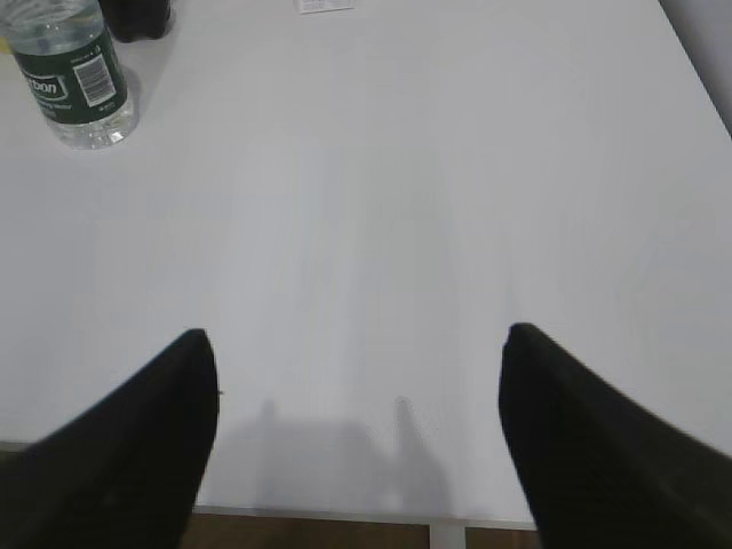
1. Would pixel (42, 296) be farther from the viewpoint than pixel (455, 172)? Return a boolean.
false
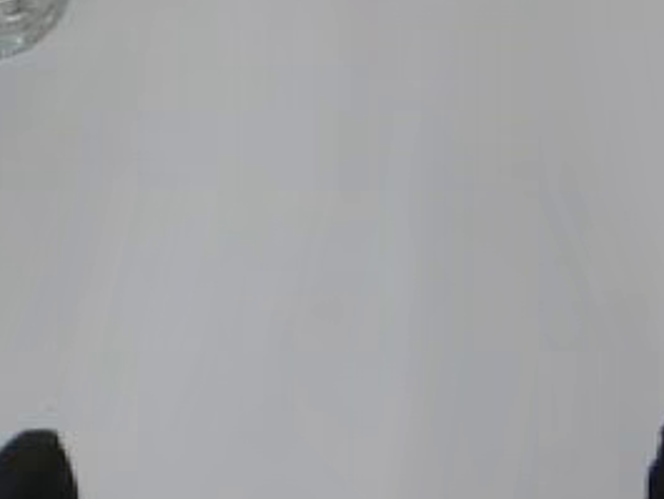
2. Would pixel (592, 48) be farther from the viewpoint than pixel (309, 352)? Return a boolean.
true
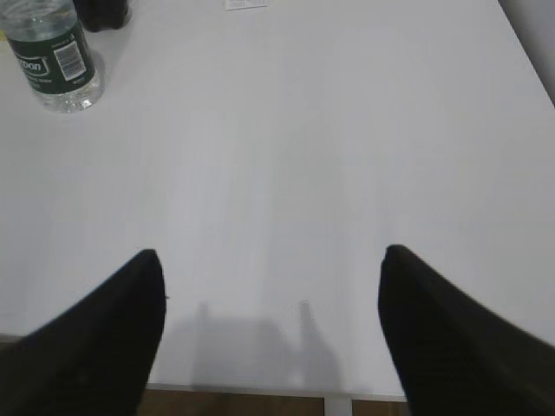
3. Would pixel (84, 259) be farther from the viewpoint than pixel (81, 150)? Return a boolean.
false
